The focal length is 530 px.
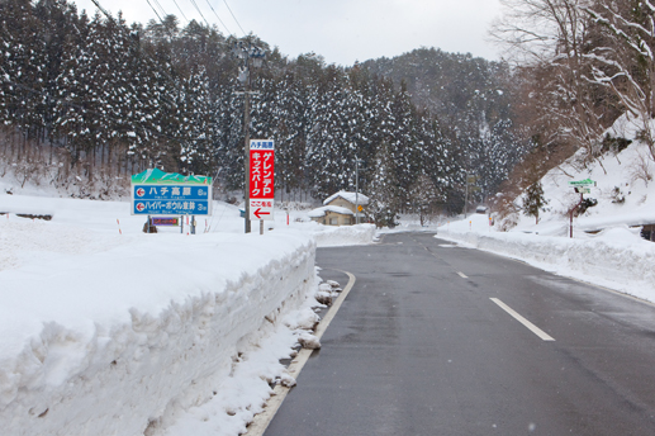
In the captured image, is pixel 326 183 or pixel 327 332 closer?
pixel 327 332

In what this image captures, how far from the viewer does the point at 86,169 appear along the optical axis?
5176cm

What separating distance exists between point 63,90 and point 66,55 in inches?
156

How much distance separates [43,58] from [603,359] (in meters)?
56.4

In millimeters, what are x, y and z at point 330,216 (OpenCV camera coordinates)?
(289, -242, 63445)

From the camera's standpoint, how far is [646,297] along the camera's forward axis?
10893 millimetres

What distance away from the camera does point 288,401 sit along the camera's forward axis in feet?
15.7

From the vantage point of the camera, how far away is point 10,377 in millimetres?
2322

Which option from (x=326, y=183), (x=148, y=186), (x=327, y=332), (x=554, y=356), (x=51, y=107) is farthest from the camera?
(x=326, y=183)

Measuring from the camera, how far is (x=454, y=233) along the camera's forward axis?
151 ft

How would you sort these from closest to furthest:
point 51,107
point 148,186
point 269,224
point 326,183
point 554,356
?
point 554,356
point 148,186
point 269,224
point 51,107
point 326,183

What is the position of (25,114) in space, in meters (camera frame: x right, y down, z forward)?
(-27.67, -9.48, 48.20)

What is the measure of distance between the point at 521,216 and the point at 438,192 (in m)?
36.7

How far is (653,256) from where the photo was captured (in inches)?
480

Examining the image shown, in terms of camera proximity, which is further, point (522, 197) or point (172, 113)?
point (172, 113)

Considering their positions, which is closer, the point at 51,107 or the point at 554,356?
the point at 554,356

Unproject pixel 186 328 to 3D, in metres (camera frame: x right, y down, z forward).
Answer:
(-1.10, 0.87, 4.14)

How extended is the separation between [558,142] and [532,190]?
22.7 feet

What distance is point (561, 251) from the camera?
732 inches

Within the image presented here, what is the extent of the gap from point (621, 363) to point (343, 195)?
58509 mm

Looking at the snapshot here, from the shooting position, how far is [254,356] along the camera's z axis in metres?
5.83

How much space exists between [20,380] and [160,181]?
536 inches

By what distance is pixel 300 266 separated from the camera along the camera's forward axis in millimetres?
9801
